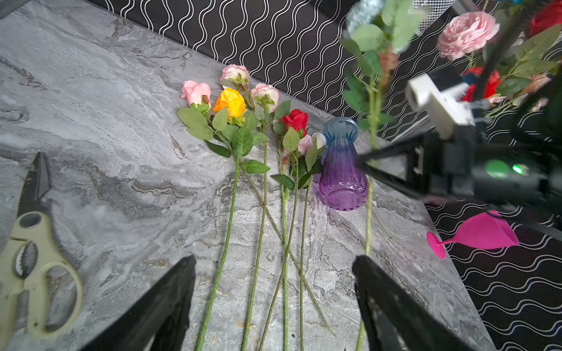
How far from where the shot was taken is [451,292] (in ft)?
1.714

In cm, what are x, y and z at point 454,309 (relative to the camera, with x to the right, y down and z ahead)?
(44.6, 34.2, 49.4)

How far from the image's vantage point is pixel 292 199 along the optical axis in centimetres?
42.1

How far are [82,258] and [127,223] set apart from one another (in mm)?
51

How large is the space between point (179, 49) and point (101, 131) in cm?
28.6

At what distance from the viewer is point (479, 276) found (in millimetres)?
585

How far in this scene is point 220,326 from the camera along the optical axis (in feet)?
0.829

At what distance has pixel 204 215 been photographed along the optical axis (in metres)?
0.313

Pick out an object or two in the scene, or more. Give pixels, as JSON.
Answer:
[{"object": "blue-to-purple vase", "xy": [341, 169]}]

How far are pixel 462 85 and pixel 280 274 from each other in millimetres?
337

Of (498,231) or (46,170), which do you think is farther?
(498,231)

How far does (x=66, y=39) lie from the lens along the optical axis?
349 mm

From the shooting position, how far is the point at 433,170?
201mm

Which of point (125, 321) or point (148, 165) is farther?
point (148, 165)

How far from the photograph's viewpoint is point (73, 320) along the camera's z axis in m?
0.195

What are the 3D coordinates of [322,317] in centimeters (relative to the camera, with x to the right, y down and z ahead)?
(7.6, 23.6, 32.2)

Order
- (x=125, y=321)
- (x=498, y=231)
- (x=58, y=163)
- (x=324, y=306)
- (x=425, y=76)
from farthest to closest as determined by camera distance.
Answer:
(x=498, y=231) → (x=324, y=306) → (x=58, y=163) → (x=425, y=76) → (x=125, y=321)

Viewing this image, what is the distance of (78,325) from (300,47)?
2.133 feet
